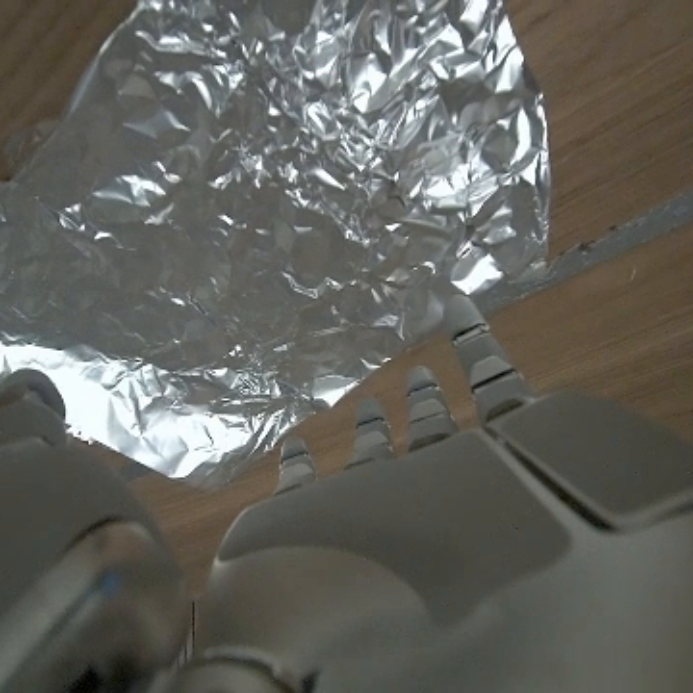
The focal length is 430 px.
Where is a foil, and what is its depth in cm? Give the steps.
Pixel: (282, 181)
Endpoints: (106, 42), (348, 390)
Span in pixels = √((348 - 106)² + (390 - 42)²) = 424 px
True span ≈ 18.8 cm
Depth = focal length · true span / span in pixels = 430 · 18.8 / 424 = 19.1 cm
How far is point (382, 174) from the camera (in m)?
0.178
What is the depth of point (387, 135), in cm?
16.8
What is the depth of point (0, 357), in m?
0.226
